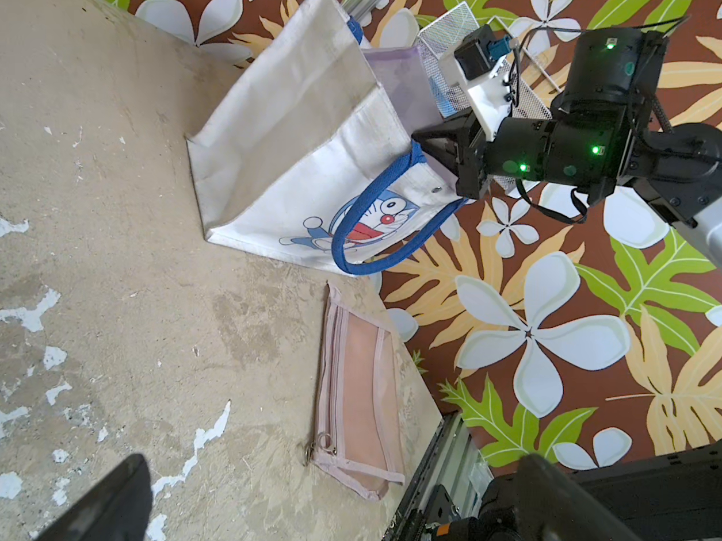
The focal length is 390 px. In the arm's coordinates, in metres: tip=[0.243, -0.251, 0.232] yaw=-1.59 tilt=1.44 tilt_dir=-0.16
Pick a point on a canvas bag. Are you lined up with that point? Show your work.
Canvas bag: pixel (304, 132)
Going straight down, the gripper lands: below the image
Gap right in the image ≈ 0.015 m
Gap up in the image ≈ 0.339 m
Image right, in the arm's axes = (cos(yaw), sin(yaw)) = (cos(-1.59), sin(-1.59)) = (-0.019, -1.000)
Image up, in the arm's axes = (-sin(yaw), cos(yaw)) = (1.000, -0.019)
Move = gap right × image right + gap up × image up = 0.015 × (-0.019, -1.000) + 0.339 × (1.000, -0.019) = (0.339, -0.021) m
Target = tip + move = (0.243, -0.251) + (0.339, -0.021) = (0.582, -0.272) m
Distance to move = √(0.339² + (-0.021)²) = 0.340 m
Lined up (within 0.02 m)? 0.340 ≥ 0.02, so no
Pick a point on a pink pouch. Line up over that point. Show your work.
Pink pouch: pixel (358, 444)
Going straight down, the gripper lands: below the image
Gap right in the image ≈ 0.249 m
Gap up in the image ≈ 0.174 m
Image right, in the arm's axes = (cos(yaw), sin(yaw)) = (cos(-1.59), sin(-1.59)) = (-0.019, -1.000)
Image up, in the arm's axes = (-sin(yaw), cos(yaw)) = (1.000, -0.019)
Move = gap right × image right + gap up × image up = 0.249 × (-0.019, -1.000) + 0.174 × (1.000, -0.019) = (0.169, -0.252) m
Target = tip + move = (0.243, -0.251) + (0.169, -0.252) = (0.412, -0.503) m
Distance to move = √(0.169² + (-0.252)²) = 0.303 m
Lined up already (within 0.02 m)? 0.303 ≥ 0.02, so no
